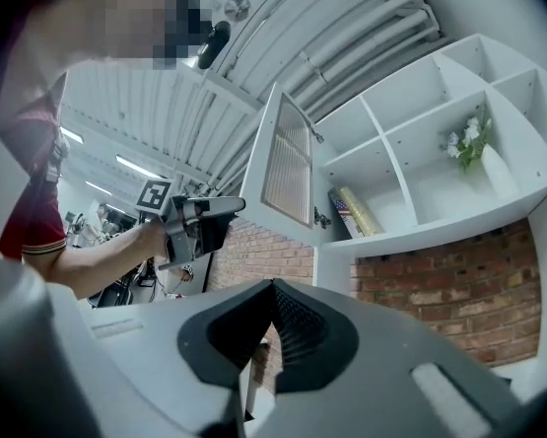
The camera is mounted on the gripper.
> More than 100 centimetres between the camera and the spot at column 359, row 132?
no
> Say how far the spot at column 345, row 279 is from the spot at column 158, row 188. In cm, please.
63.5 centimetres
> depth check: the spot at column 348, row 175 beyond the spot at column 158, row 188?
yes
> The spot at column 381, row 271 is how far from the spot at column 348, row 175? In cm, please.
42.5 centimetres
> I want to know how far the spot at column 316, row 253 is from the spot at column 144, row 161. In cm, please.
363.1 centimetres
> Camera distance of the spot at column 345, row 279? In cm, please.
52.8 centimetres
